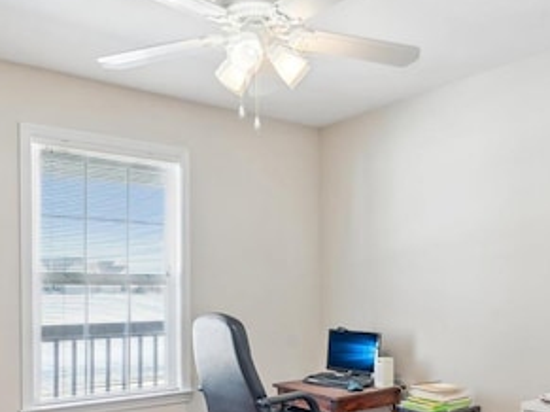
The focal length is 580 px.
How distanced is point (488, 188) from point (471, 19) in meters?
0.95

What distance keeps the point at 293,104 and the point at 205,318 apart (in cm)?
161

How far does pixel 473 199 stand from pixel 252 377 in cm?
162

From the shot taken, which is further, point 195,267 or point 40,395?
point 195,267

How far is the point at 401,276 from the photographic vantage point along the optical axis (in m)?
3.71

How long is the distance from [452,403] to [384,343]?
0.93 m

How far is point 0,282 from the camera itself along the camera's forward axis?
312cm

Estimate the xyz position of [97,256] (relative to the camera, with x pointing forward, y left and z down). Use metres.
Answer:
(3.47, 1.05, 0.31)

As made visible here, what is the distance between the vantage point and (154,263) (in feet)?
12.1

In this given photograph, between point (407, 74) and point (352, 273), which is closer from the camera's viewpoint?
point (407, 74)

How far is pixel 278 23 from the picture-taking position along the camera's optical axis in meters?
2.13

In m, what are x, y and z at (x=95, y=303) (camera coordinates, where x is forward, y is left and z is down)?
(3.44, 1.07, 0.59)

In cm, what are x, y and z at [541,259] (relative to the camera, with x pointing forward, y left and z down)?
(293, -139, 29)

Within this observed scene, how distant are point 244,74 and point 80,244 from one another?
174 centimetres

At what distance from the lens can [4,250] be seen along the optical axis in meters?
3.15

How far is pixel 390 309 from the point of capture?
378cm

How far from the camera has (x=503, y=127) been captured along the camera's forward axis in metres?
3.21

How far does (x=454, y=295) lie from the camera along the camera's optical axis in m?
3.36

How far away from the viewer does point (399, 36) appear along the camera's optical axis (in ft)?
9.54

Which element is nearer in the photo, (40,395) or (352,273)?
(40,395)

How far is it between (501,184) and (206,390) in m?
2.02
